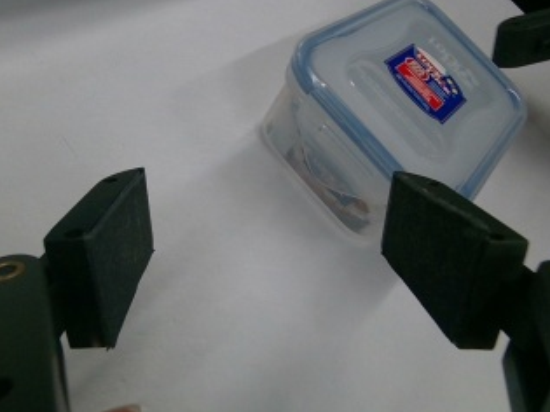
- Estimate how far from the lens point (56,163) is. I need it in centimetres.
- 13.9 cm
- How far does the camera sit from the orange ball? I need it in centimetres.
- not in view
- Give a pixel on the red-blue label, and its distance along the optical axis in centimetres.
- (426,84), 17.4 cm
